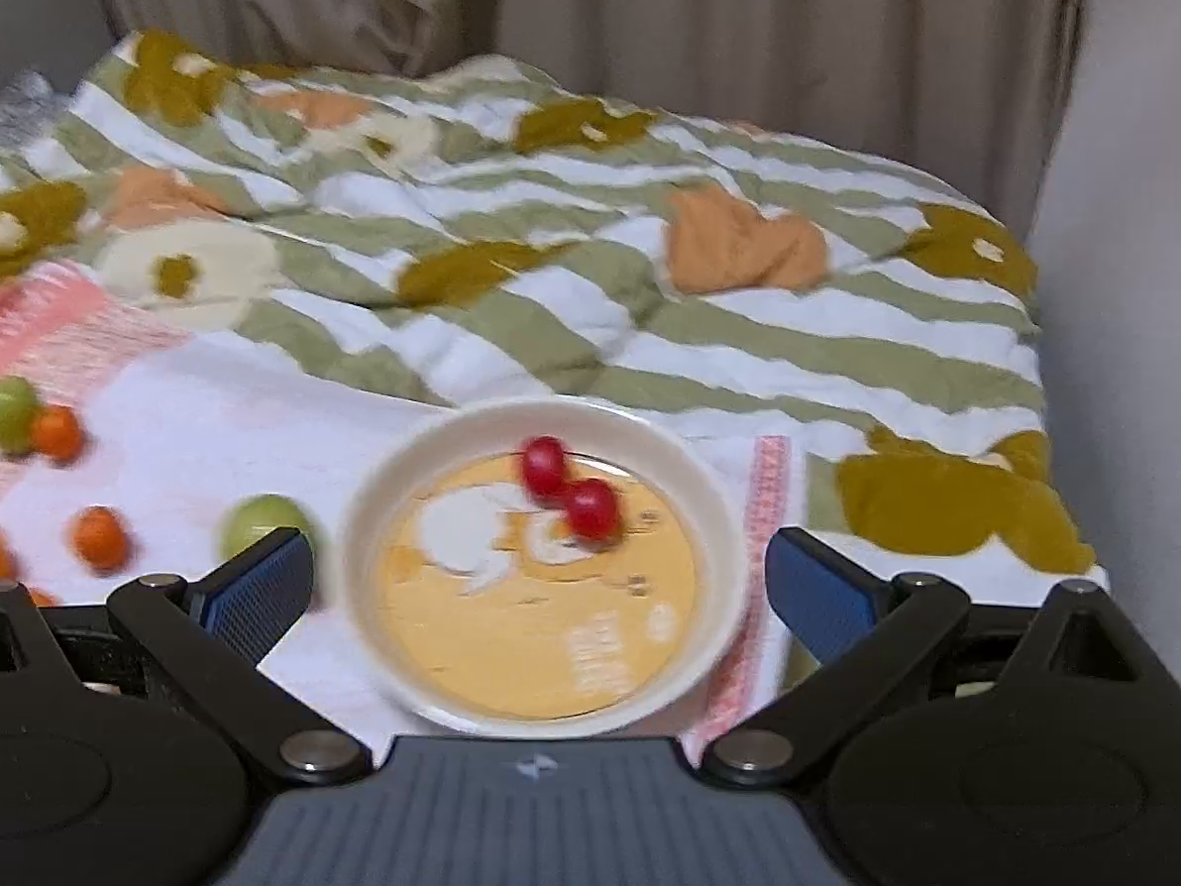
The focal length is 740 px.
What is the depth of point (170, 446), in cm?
43.4
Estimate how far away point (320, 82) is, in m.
1.355
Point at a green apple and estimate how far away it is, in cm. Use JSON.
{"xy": [8, 401], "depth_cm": 41.1}
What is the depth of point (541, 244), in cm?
92.5
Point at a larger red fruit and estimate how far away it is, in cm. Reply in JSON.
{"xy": [542, 460], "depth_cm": 38.9}
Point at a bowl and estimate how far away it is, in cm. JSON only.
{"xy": [602, 433], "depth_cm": 40.9}
